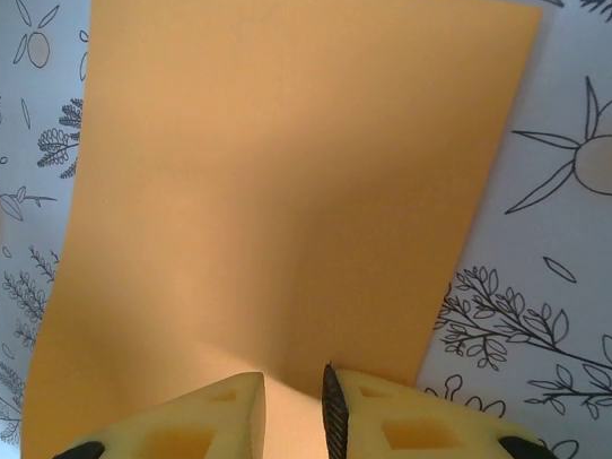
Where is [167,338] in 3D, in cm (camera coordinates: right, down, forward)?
(-3.6, 2.9, 11.5)

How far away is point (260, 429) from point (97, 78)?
0.299 ft

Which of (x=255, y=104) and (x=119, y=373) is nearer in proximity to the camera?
(x=255, y=104)

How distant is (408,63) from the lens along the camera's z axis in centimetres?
7.5

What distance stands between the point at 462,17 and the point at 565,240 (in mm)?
39

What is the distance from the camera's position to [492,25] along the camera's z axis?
2.72 inches

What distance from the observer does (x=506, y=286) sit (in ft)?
0.250

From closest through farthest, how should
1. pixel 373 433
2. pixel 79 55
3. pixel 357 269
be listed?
pixel 373 433, pixel 357 269, pixel 79 55

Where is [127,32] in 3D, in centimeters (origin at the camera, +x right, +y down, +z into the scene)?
(-4.2, -4.6, 10.1)

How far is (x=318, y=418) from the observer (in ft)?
0.322

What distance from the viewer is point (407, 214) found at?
0.264 ft

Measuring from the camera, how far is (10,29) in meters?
0.119

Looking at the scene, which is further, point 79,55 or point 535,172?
point 79,55

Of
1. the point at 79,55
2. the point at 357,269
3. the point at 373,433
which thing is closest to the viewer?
the point at 373,433

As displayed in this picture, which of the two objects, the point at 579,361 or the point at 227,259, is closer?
the point at 579,361

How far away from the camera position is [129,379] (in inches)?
4.90

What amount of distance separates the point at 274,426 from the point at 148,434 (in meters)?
0.043

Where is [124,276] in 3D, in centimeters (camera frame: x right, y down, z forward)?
(-4.9, 1.3, 11.8)

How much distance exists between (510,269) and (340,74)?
0.149 feet

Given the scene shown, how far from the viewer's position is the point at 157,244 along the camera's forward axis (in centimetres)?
11.0

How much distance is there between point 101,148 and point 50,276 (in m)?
0.047

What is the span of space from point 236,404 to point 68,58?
97mm

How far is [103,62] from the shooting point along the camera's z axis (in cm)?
10.6
